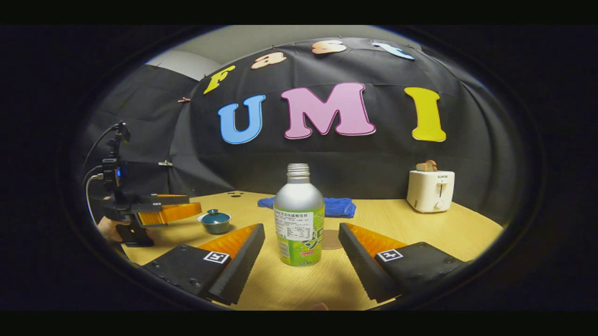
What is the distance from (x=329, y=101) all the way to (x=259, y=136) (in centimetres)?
36.1

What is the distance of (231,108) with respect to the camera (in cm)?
58.4

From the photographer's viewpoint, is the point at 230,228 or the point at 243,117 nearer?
the point at 230,228

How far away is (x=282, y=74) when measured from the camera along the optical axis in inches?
18.74

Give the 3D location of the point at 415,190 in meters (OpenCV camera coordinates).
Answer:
(0.445, 0.050, 0.394)

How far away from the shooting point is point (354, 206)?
1.579 feet

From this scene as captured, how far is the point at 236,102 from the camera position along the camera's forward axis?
581 millimetres

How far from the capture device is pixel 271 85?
50.9 cm

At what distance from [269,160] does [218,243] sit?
1.885ft

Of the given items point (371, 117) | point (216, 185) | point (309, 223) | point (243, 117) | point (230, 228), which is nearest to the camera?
point (309, 223)

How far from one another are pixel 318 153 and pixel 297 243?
46.0cm

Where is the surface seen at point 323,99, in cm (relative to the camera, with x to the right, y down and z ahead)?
(10.1, -37.3, 48.5)

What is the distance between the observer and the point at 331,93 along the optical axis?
46.6 centimetres

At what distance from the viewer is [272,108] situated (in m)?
0.551

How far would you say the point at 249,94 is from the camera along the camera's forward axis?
550 mm

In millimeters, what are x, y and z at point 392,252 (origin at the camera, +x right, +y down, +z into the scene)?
(66, 59, 68)

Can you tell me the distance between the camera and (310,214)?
0.573 ft

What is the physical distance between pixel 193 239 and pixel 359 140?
26.35 inches

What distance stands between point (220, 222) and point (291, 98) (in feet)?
1.927

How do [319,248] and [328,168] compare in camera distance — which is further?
[328,168]

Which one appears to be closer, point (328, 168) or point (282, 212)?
point (282, 212)

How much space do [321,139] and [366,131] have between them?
7.52 inches

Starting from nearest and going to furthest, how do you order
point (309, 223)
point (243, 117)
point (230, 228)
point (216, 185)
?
point (309, 223)
point (230, 228)
point (243, 117)
point (216, 185)
